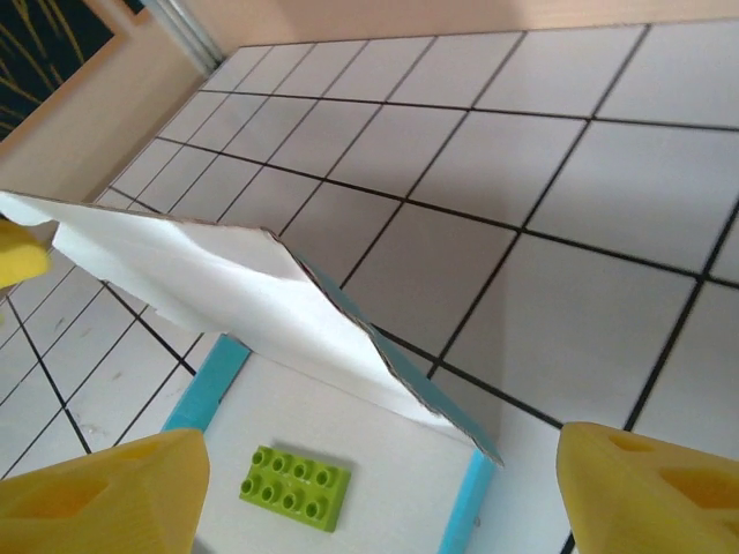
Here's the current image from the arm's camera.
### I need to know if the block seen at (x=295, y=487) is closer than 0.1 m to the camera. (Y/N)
N

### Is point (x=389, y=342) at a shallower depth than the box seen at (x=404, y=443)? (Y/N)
N

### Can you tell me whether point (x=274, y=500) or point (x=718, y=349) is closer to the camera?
Point (x=718, y=349)

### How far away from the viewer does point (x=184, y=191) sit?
Around 0.540 m

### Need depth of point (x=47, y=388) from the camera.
Around 0.444 m

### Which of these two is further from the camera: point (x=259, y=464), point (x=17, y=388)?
Point (x=17, y=388)

